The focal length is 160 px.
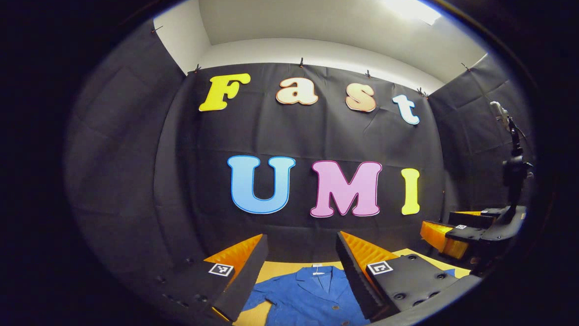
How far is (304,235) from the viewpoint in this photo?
0.720 meters

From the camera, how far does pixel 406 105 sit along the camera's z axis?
87.9 cm

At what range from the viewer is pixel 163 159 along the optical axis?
0.647 m

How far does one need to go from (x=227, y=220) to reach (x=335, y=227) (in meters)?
0.561

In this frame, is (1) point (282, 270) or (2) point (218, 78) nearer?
(1) point (282, 270)

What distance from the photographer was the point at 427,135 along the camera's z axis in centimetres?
77.9

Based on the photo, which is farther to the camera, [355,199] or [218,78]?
[218,78]

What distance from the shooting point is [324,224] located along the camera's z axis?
28.43 inches

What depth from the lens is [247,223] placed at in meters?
0.737

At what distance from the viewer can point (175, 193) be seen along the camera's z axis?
68.4cm

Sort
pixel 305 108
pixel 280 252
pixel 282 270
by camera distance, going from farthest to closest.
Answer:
pixel 305 108, pixel 280 252, pixel 282 270

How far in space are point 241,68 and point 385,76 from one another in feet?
4.348

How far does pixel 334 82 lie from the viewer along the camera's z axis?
891 mm

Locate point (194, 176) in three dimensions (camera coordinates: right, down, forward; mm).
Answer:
(-529, 79, 761)

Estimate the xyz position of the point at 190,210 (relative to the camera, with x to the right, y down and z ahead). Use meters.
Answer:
(-0.566, 0.302, 0.734)

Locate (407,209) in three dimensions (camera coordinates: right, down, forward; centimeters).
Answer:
(69.8, 31.4, 70.4)

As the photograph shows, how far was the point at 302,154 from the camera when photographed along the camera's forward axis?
2.554 feet

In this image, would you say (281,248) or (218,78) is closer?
(281,248)

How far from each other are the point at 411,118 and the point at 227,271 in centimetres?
128.4

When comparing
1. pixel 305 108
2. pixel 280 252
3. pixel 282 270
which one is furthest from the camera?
pixel 305 108

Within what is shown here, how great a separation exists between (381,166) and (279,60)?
49.26 inches

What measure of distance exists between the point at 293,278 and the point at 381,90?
4.644 feet

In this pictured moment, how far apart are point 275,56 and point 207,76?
2.104ft
